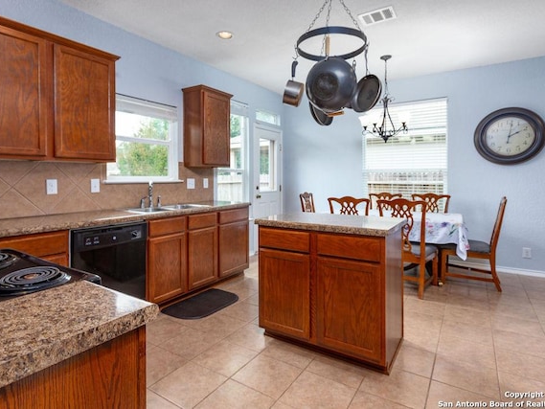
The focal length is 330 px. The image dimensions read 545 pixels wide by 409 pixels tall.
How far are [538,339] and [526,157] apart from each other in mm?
2576

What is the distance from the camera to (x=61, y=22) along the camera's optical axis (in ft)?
9.17

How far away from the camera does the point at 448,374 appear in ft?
6.84

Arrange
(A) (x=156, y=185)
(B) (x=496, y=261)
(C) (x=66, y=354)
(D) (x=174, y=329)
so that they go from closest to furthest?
(C) (x=66, y=354), (D) (x=174, y=329), (A) (x=156, y=185), (B) (x=496, y=261)

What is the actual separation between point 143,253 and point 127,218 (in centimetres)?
35

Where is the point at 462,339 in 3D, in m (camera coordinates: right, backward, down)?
(1.42, -2.55, 1.01)

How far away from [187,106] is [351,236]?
8.89 feet

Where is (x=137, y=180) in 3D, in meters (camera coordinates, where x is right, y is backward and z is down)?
(-1.43, -3.48, -0.25)

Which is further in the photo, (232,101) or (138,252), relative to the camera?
(232,101)

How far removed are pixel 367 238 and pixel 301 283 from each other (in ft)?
1.85

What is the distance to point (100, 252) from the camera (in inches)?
97.7

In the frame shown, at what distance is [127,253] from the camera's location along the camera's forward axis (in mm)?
2676

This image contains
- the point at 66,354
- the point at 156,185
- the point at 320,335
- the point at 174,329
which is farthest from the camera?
the point at 156,185

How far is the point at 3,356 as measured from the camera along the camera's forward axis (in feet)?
1.83

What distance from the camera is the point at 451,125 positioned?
183 inches

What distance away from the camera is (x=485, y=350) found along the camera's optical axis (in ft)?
7.83

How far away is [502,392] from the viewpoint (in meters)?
1.92

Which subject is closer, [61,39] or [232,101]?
[61,39]

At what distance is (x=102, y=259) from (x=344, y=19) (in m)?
2.97

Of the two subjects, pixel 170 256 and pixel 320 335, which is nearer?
pixel 320 335

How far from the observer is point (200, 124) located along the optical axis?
3789 mm

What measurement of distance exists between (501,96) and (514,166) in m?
0.91

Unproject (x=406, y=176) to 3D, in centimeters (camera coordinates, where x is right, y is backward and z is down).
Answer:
(199, -502, -41)
